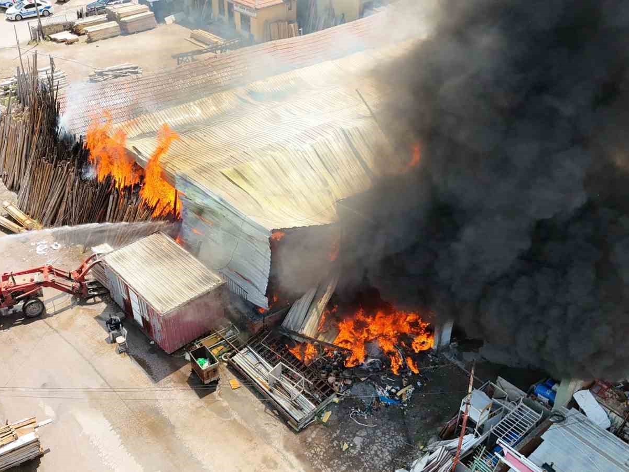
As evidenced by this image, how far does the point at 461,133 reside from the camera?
16312 millimetres

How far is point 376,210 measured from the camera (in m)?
17.5

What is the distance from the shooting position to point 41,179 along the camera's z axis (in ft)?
71.1

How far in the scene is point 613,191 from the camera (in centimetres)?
1689

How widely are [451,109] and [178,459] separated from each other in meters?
11.7

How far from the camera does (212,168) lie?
18.3 meters

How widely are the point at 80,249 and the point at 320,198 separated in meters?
8.86

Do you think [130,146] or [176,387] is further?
[130,146]

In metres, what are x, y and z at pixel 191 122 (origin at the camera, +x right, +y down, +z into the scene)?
(-4.80, -4.43, 22.54)

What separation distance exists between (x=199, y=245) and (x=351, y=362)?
6.00 m

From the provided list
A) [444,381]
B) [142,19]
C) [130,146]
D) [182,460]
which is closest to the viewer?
[182,460]

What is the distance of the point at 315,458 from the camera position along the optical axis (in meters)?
14.2

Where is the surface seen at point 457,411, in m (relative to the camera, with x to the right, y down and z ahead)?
(3.74, 4.60, 15.53)

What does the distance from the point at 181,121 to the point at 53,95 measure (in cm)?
516

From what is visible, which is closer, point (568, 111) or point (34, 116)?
point (568, 111)

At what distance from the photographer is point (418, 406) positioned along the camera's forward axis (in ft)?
51.3

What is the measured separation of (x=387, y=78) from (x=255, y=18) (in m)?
19.3

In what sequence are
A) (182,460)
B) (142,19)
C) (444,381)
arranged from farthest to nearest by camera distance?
1. (142,19)
2. (444,381)
3. (182,460)

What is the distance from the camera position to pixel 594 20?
15069 millimetres

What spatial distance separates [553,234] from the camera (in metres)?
16.3

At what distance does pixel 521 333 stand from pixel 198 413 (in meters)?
8.58

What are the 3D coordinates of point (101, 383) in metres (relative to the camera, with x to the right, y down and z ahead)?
(-5.82, 4.03, 15.68)
